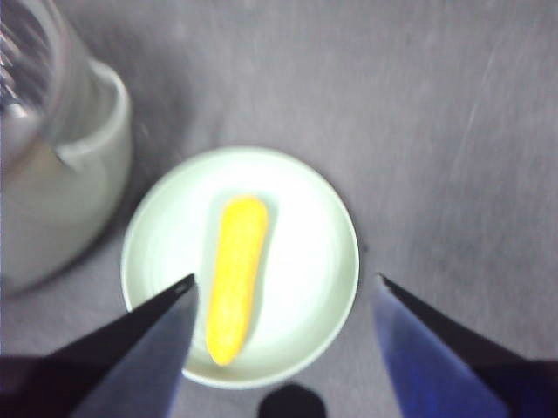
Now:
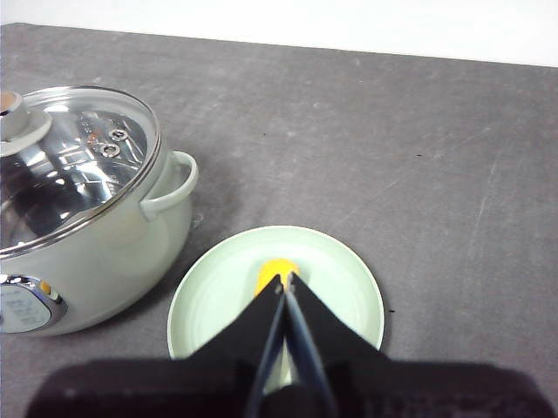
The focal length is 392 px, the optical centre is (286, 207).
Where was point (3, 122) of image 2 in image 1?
out of view
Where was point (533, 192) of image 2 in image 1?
[531, 96]
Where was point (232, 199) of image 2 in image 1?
[180, 105]
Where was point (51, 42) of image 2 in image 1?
out of view
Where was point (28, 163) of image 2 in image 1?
out of view
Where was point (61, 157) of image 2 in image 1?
out of view
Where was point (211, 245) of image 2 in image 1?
[161, 172]
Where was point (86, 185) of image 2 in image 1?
out of view
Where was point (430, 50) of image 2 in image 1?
out of view
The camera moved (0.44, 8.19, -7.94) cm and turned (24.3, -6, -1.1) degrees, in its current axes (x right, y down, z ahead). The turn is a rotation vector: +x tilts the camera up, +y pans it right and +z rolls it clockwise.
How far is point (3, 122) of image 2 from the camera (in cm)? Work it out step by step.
In image 1: out of view, so can't triangulate
Depth ≈ 33.1 cm
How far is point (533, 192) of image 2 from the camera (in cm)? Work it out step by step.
In image 1: (531, 96)
Lens distortion: small
Without the rotation = (531, 96) rotated by (-24.3, 6, 1.1) degrees = (585, 269)
Disparity in y = 269 - 192 = 77 px
Pixels from centre = 269 - 207 = 62 px
Depth = (focal length · move down - pixels from centre · move ahead) / disparity = (392 · 8.19 - 62 · (-7.94)) / 77 = (3210.48 - (-492.28)) / 77 = 3702.76 / 77 = 48.1 cm
